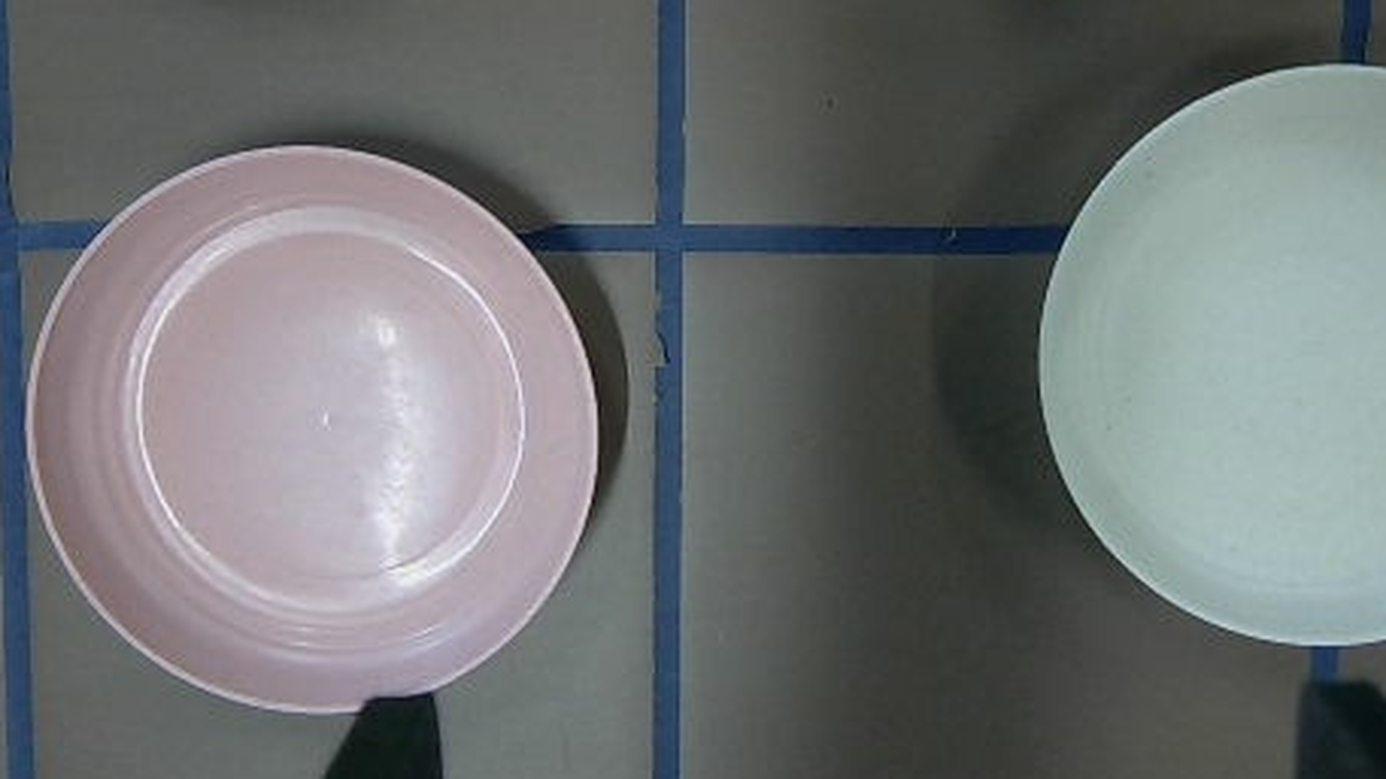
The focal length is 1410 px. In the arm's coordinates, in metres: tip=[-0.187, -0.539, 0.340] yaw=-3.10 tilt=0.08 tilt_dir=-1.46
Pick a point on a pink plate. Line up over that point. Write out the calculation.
Pink plate: pixel (313, 392)
Spot straight below the gripper: (800, 344)
Offset right in the image ~ -0.180 m
Offset up in the image ~ -0.014 m
Image right, in the arm's axes = (cos(yaw), sin(yaw)) = (cos(-3.10), sin(-3.10)) = (-0.999, -0.042)
Image up, in the arm's axes = (-sin(yaw), cos(yaw)) = (0.042, -0.999)
Move = offset right * image right + offset up * image up = -0.180 * (-0.999, -0.042) + (-0.014) * (0.042, -0.999) = (0.179, 0.022) m
Target = tip + move = (-0.187, -0.539) + (0.179, 0.022) = (-0.008, -0.517) m
Distance to move = sqrt(0.179**2 + 0.022**2) = 0.180 m
Lined up to begin with (within 0.02 m)? 0.180 >= 0.02, so no
